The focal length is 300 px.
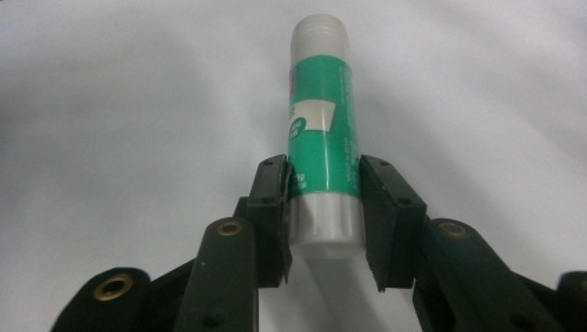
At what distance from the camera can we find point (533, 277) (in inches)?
4.58

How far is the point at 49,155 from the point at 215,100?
0.092 m

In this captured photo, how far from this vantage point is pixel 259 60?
18.3 cm

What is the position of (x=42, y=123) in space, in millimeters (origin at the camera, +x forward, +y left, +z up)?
(170, 143, 24)

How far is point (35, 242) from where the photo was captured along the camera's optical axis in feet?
0.448

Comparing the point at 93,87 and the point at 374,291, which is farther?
the point at 93,87

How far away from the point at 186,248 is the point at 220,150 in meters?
0.051

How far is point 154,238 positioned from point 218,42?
0.420 ft

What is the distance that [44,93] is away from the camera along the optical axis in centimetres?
18.2

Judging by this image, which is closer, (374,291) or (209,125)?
(374,291)

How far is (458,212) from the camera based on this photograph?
0.429 ft

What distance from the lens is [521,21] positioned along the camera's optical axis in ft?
0.608

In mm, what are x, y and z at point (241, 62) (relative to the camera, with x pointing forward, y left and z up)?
(183, 31, 63)

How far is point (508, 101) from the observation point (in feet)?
0.515

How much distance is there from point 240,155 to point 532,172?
0.138 metres

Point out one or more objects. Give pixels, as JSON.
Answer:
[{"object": "glue stick", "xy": [323, 139]}]

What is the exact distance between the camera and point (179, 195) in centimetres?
14.3
